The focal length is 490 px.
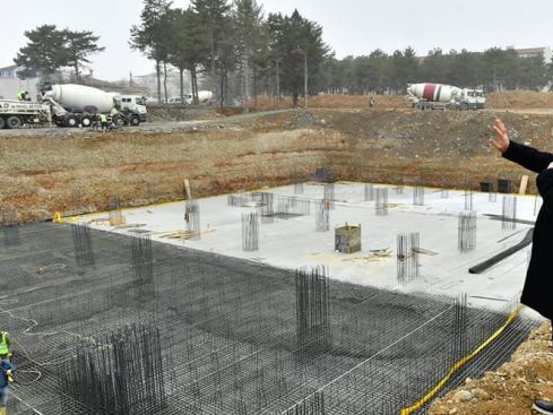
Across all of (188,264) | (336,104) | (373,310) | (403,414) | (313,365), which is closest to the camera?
(403,414)

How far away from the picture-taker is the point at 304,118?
28.2 meters

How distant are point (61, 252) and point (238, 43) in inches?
1173

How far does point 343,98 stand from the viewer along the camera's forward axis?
3905cm

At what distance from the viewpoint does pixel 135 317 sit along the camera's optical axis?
275 inches

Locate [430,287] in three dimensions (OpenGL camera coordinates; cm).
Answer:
(247, -129, -766)

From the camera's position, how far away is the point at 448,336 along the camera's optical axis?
5.75 m

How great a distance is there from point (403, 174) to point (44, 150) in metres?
13.7

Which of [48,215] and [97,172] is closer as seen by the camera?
[48,215]

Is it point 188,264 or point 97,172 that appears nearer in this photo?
point 188,264

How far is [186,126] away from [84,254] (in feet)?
50.0

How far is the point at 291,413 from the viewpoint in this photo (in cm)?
372

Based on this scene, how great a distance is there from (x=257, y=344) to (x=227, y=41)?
3042cm

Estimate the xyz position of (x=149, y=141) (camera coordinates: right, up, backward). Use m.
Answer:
(-5.16, 2.71, -20.73)

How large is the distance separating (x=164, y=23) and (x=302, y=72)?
33.5ft

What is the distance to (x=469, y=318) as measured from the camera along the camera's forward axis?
6.29 meters

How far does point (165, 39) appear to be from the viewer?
35029 millimetres

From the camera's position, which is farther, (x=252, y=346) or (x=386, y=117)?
(x=386, y=117)

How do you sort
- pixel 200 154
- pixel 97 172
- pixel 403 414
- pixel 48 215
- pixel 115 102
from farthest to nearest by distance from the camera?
1. pixel 115 102
2. pixel 200 154
3. pixel 97 172
4. pixel 48 215
5. pixel 403 414

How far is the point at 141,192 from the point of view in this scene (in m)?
16.8

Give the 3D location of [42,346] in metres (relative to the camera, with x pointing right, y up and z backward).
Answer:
(-2.79, -1.67, -6.21)

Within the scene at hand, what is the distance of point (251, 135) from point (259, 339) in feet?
62.2

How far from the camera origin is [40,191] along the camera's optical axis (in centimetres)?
1529
